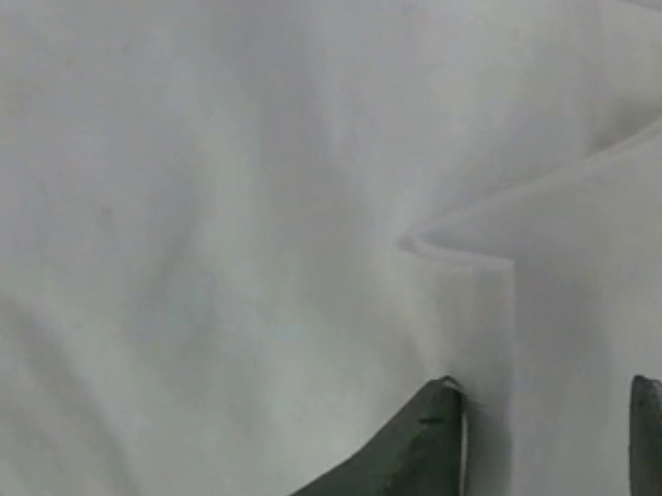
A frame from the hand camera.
Question: What's the camera's distance to the surface at 598,432 (millimetres)? Number only.
Answer: 172

Question: Give the depth of the surface at 197,421 relative to the camera. Give it in millimetres. Number only.
Answer: 171

Question: Depth estimate for the surface at 417,272, please. Give it in millimetres. Number only.
Answer: 166

Question: is the surface at 117,391 closer than 300 millimetres to the camera
Answer: Yes

Question: What is the depth value of the surface at 566,458 (millimetres)? Number only.
Answer: 171

